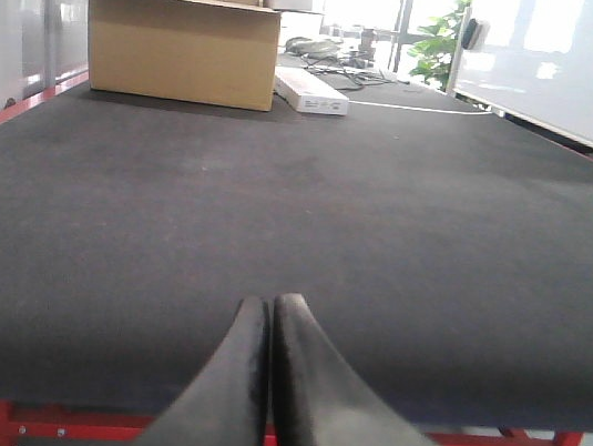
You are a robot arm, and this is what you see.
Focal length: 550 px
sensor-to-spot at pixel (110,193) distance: 700 millimeters.
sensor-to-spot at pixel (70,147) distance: 859 millimeters.
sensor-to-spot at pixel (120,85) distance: 1314 millimeters.
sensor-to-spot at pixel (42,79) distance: 1306 millimeters.
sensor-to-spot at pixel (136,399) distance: 452 millimeters.
